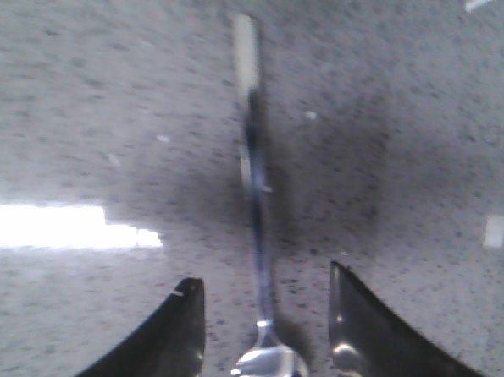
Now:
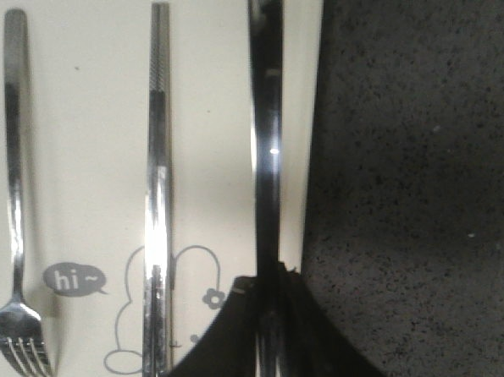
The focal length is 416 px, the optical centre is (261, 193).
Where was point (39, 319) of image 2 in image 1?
out of view
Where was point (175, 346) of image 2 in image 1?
out of view
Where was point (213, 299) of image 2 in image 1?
out of view
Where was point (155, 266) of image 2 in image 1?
out of view
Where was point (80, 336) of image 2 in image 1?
out of view
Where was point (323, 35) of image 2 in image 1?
out of view
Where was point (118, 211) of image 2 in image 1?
out of view
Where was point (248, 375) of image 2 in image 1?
on the gripper
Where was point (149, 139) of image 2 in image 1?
out of view
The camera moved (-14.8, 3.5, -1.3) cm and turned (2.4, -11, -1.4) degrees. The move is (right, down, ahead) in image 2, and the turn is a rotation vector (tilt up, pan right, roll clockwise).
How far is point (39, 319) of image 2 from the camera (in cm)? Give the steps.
In image 1: out of view, so can't triangulate
Estimated depth ≈ 20.3 cm
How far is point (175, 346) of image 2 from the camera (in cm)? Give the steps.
In image 1: out of view, so can't triangulate
Estimated depth ≈ 21.5 cm
